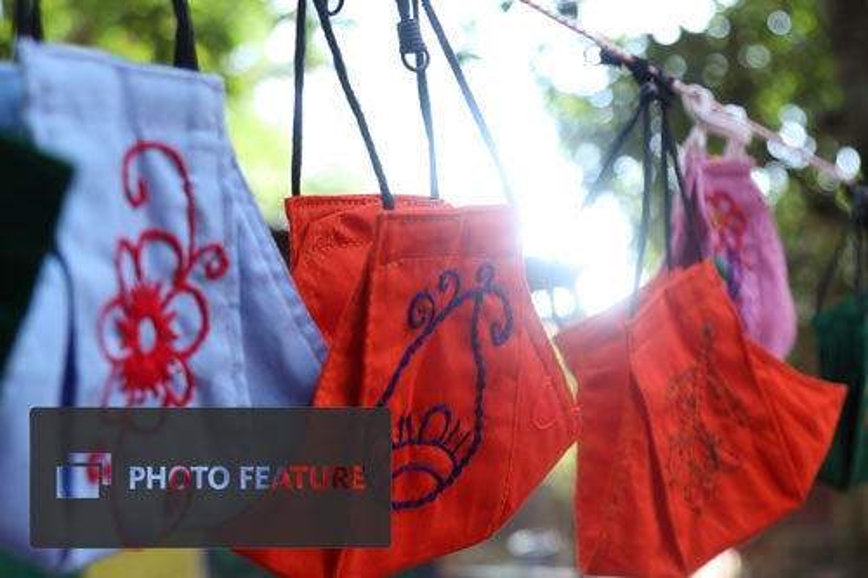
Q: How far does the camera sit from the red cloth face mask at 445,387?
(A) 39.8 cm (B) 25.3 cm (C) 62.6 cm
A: (C)
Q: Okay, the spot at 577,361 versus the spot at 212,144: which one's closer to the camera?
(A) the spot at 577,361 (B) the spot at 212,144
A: (B)
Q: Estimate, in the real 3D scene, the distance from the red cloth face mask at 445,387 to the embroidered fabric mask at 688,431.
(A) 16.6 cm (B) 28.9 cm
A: (A)
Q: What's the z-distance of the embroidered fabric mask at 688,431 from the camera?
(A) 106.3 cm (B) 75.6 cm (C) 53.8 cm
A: (B)
